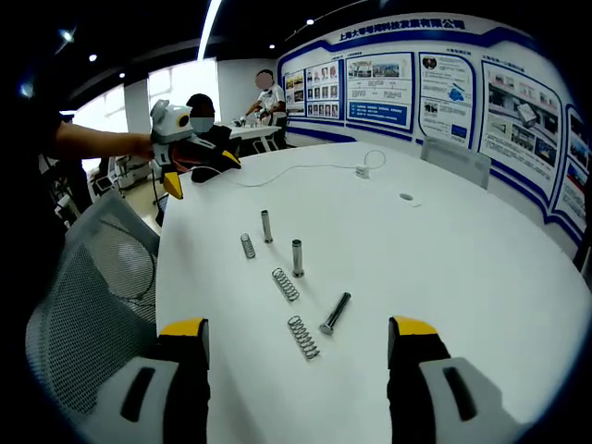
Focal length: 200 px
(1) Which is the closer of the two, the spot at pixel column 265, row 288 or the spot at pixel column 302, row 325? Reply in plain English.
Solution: Out of the spot at pixel column 265, row 288 and the spot at pixel column 302, row 325, closest to the camera is the spot at pixel column 302, row 325.
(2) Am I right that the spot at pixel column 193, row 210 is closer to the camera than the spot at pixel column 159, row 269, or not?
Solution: Nope
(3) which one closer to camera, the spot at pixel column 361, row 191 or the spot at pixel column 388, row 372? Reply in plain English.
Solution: When the spot at pixel column 361, row 191 and the spot at pixel column 388, row 372 are compared by distance to the camera, the closer is the spot at pixel column 388, row 372.
